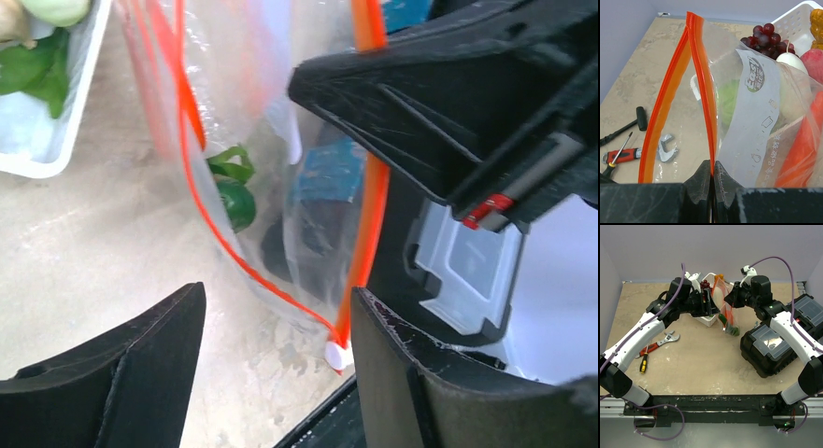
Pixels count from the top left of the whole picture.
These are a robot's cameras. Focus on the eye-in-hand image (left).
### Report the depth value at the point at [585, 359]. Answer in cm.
roughly 69.6cm

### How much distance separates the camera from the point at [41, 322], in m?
roughly 0.332m

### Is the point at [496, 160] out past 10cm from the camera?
yes

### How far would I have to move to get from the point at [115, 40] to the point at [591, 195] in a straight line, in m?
roughly 0.396m

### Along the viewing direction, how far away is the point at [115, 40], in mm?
roughly 376mm

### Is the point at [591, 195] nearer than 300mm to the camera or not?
yes

